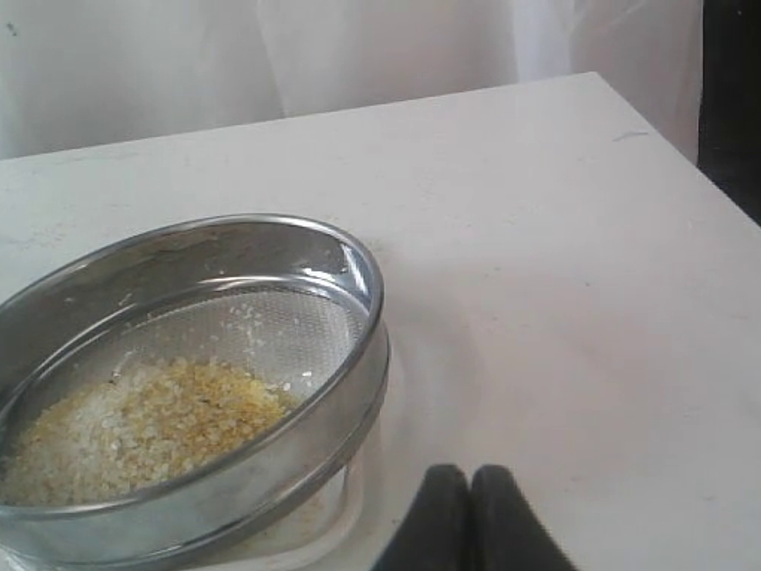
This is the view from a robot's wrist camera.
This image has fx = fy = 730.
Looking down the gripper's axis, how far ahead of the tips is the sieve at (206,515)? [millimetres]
Something like 138 millimetres.
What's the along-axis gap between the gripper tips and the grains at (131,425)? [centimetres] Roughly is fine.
22 centimetres ahead.
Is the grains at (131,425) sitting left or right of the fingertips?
Should be left.
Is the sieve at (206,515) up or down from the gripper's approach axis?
Go down.
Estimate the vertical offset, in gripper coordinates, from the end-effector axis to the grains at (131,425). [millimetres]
The gripper should go 95 millimetres down.
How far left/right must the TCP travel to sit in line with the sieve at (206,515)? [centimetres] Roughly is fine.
It's 9 centimetres to the left.
